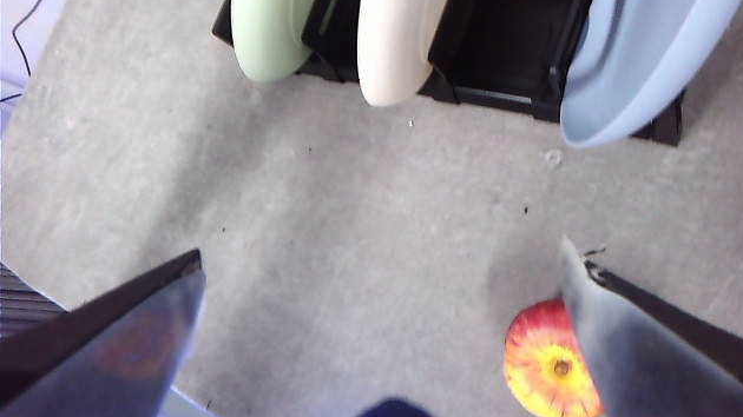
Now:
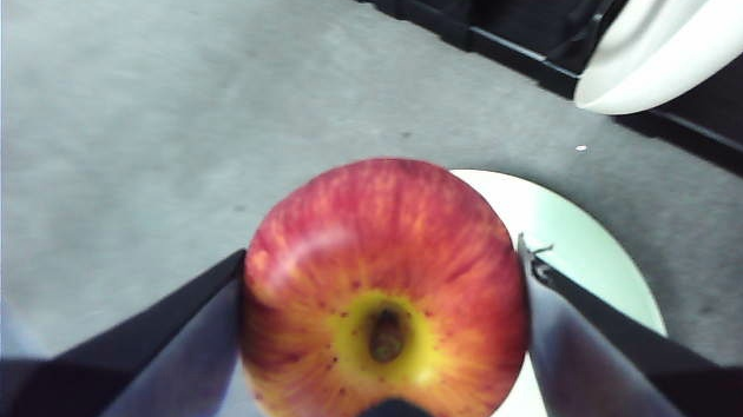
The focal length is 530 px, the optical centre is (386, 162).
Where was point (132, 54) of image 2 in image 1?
[139, 151]
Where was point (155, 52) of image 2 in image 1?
[152, 145]
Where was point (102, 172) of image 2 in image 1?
[139, 234]
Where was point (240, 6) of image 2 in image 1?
[195, 97]
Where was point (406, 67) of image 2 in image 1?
[301, 105]
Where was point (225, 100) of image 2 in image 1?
[200, 163]
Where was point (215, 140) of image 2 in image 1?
[200, 191]
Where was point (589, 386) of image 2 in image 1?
on the gripper
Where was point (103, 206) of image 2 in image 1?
[145, 255]
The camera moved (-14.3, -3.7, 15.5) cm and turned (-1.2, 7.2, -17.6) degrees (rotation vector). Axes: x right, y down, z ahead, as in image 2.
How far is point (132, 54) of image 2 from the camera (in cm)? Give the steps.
In image 1: (139, 151)
Lens distortion: small
Corrected for the turn = (139, 151) rotated by (1.2, -7.2, 17.6) degrees = (71, 49)
Disparity in x = 71 - 132 = -61 px
Pixels from centre = 71 - 386 = -315 px
Depth = (focal length * move right - pixels from centre * move ahead) / disparity = (530 * (-14.3) - (-315) * 15.5) / (-61) = (-7579 - (-4882.5)) / (-61) = -2696.5 / (-61) = 44.2 cm
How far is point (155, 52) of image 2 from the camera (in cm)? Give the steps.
In image 1: (152, 145)
Lens distortion: small
Corrected for the turn = (152, 145) rotated by (1.2, -7.2, 17.6) degrees = (87, 47)
Disparity in x = 87 - 155 = -68 px
Pixels from centre = 87 - 386 = -299 px
Depth = (focal length * move right - pixels from centre * move ahead) / disparity = (530 * (-14.3) - (-299) * 15.5) / (-68) = (-7579 - (-4634.5)) / (-68) = -2944.5 / (-68) = 43.3 cm
